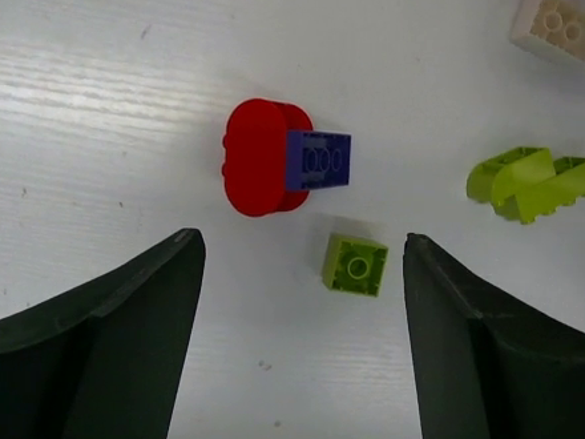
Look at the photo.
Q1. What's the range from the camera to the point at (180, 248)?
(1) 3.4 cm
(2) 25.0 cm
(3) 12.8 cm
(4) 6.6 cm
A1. (3)

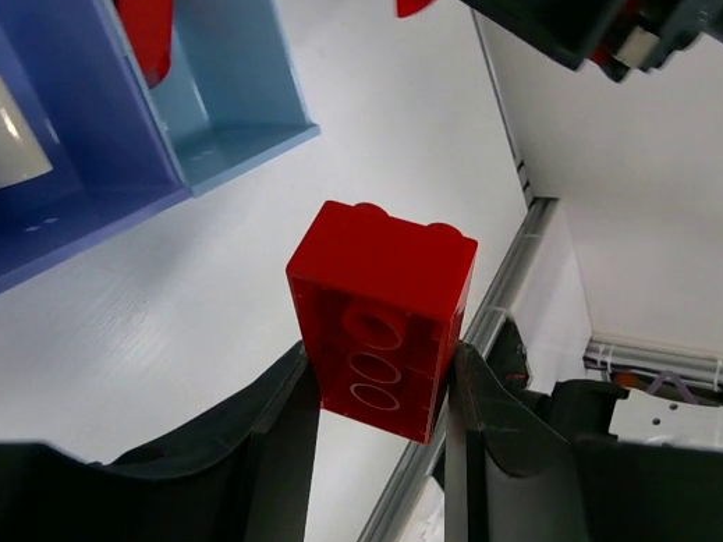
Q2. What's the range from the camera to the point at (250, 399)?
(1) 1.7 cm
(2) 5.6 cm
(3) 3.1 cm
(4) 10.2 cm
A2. (4)

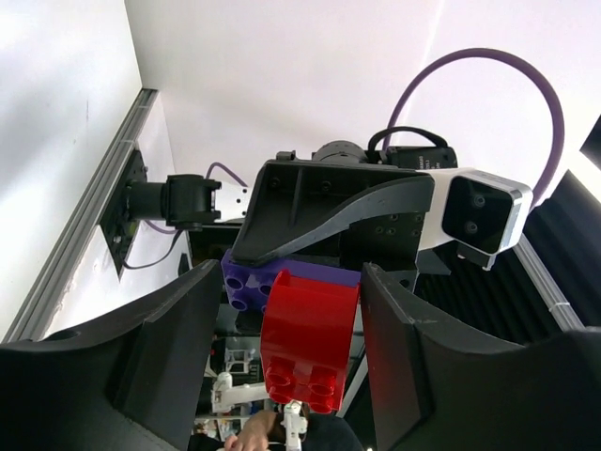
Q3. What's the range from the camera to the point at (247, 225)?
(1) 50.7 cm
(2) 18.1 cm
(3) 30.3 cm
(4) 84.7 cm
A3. (2)

